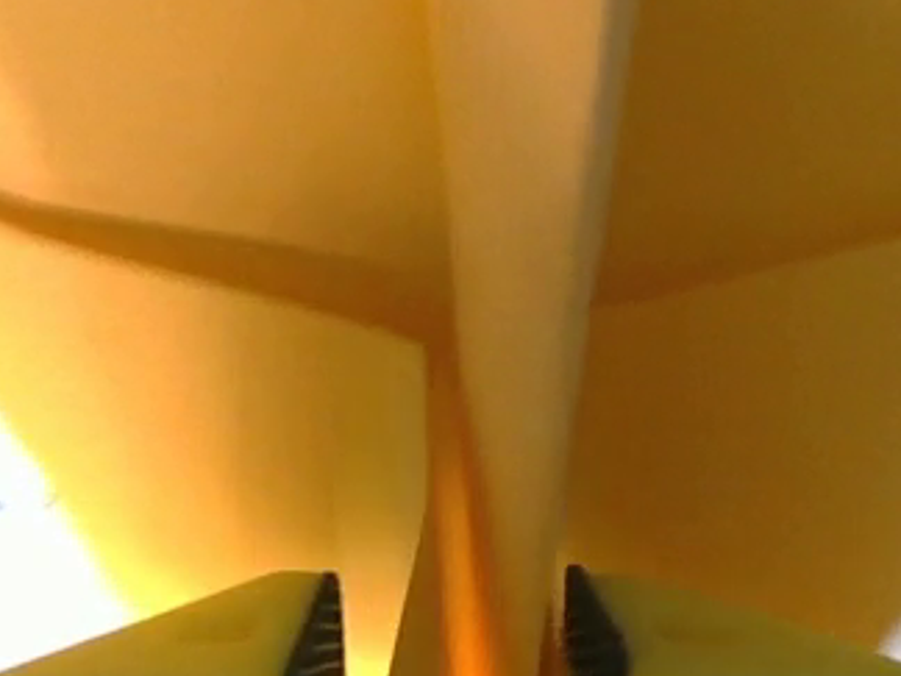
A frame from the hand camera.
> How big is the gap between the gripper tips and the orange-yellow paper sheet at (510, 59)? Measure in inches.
That's about 1.9 inches.
